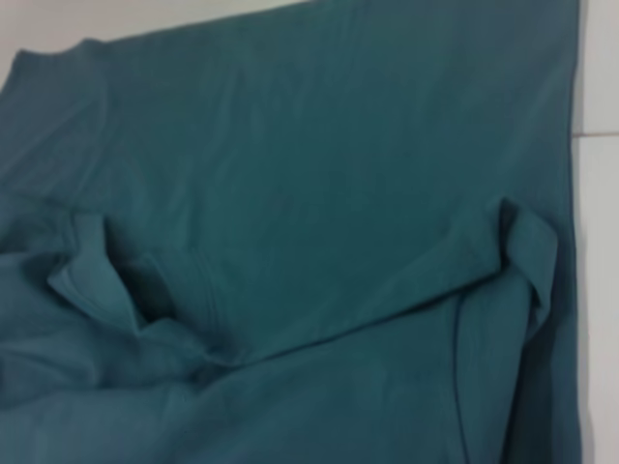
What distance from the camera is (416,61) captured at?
1.319 ft

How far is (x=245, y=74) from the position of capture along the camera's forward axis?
18.24 inches

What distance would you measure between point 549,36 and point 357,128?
13.3cm

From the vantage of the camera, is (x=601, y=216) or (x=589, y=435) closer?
(x=589, y=435)

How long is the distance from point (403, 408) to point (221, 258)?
14.8cm

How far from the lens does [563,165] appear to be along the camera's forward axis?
31.1 cm

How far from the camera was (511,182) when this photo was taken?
31.5cm

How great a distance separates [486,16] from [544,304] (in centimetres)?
22.7

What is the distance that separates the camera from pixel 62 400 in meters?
0.326

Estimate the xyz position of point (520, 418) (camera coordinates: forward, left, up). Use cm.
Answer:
(24.5, -8.5, -7.6)

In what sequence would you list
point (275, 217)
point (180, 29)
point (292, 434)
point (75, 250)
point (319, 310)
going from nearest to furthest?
1. point (292, 434)
2. point (319, 310)
3. point (275, 217)
4. point (75, 250)
5. point (180, 29)

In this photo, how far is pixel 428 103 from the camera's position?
14.67 inches

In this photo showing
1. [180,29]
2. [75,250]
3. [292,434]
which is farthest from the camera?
[180,29]

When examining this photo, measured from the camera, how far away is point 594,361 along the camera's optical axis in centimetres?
24.8

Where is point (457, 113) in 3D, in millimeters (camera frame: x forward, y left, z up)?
(359, -88, 74)

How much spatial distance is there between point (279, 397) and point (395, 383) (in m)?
0.057

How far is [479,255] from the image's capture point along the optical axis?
0.965ft

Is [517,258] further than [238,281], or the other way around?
[238,281]

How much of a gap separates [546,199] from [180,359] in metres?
0.210

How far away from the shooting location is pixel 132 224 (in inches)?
15.73

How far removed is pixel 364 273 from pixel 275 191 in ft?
0.307

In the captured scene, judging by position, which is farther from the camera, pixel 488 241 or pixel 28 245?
pixel 28 245

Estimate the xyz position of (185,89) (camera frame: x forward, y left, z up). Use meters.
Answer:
(0.480, 0.105, 0.119)
